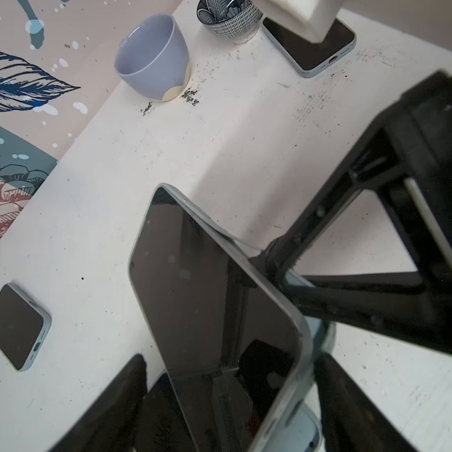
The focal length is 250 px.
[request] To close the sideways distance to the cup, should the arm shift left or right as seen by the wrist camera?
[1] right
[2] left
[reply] [2]
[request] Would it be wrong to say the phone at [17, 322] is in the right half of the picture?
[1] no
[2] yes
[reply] [2]
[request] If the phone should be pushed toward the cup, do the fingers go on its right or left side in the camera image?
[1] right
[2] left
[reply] [2]
